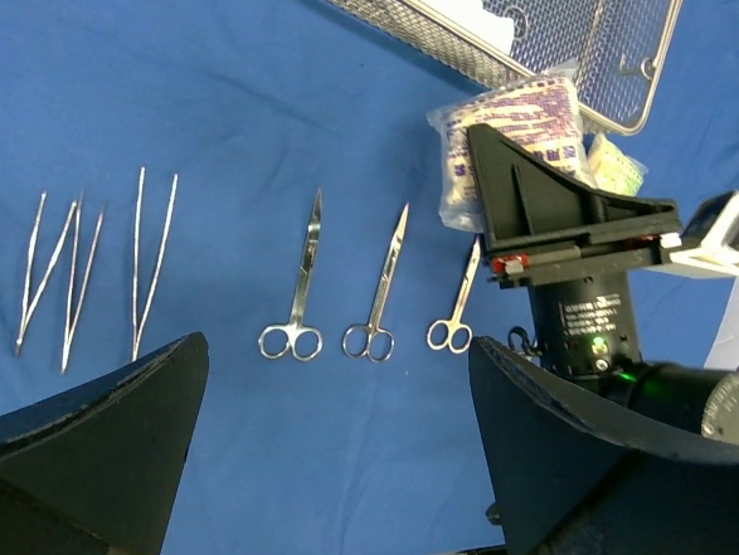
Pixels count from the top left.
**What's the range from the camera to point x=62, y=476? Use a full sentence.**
In this image, the depth of point x=62, y=476 is roughly 7.4 centimeters.

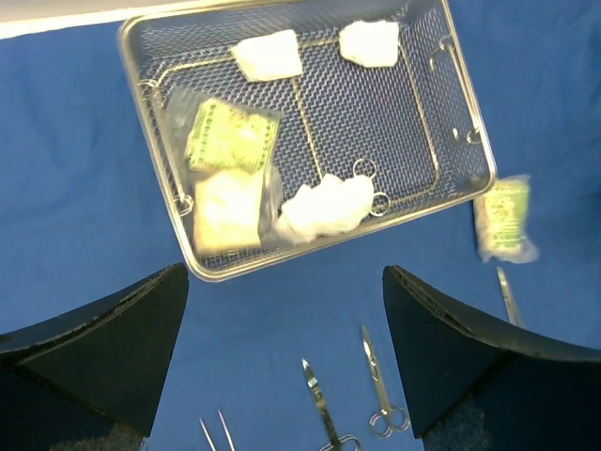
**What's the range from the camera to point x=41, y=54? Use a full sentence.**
In this image, the depth of point x=41, y=54 is roughly 36.5 centimeters.

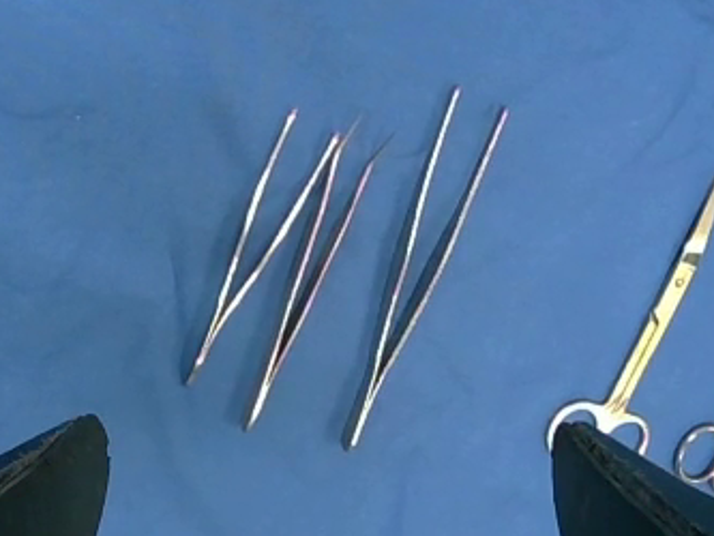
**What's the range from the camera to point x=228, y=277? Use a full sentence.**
In this image, the depth of point x=228, y=277 is roughly 29.1 centimeters.

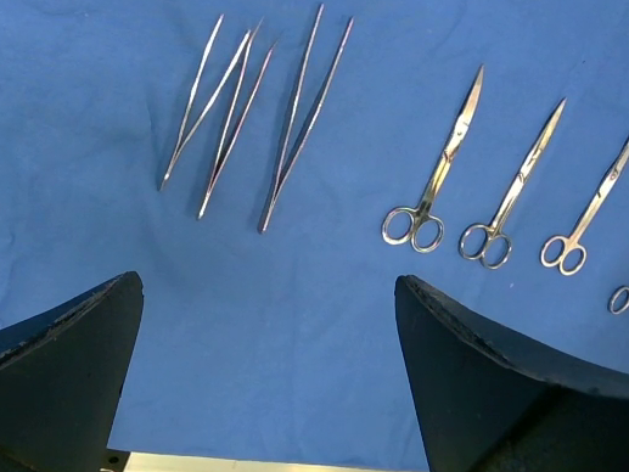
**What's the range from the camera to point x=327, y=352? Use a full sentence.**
In this image, the depth of point x=327, y=352 is roughly 35.9 centimeters.

